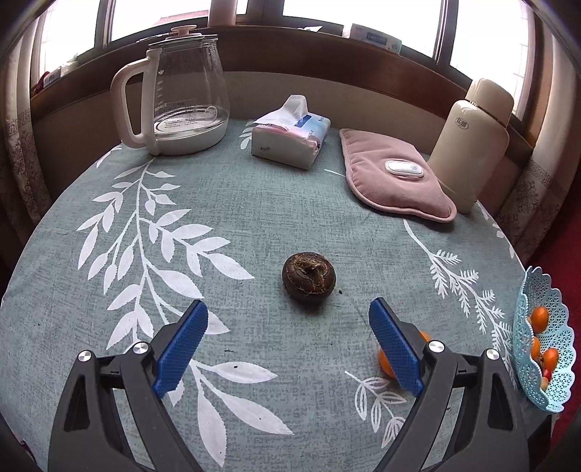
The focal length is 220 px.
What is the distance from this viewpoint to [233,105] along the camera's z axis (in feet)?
1.43

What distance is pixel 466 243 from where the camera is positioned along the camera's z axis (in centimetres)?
24.6

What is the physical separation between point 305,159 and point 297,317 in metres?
0.21

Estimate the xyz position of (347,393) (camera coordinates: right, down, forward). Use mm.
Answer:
(40, 105, 122)

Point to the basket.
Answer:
(545, 338)

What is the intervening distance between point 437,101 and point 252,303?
62.8 centimetres

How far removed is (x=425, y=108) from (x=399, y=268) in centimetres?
49.1

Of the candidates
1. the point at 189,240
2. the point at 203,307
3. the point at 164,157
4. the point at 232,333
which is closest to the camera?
the point at 203,307

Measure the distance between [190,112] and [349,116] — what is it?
0.36 m

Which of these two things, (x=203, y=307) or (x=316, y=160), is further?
(x=316, y=160)

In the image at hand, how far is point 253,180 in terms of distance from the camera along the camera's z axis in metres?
0.26

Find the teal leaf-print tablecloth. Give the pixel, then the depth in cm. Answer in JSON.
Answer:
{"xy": [218, 218], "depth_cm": 21.2}

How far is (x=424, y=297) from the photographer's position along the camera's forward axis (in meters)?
0.18

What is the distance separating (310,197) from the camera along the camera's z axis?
24.9 centimetres

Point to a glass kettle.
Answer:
[182,98]

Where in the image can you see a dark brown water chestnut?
[309, 278]

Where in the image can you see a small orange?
(386, 363)

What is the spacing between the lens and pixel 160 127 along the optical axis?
0.27 m

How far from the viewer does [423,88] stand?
1.259 ft

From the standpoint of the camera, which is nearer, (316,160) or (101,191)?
(101,191)

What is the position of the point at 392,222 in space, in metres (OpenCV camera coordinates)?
(0.123, -0.020, 0.243)

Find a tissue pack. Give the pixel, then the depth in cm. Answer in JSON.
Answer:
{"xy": [291, 136], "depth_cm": 27.4}

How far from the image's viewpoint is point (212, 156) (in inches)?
11.74
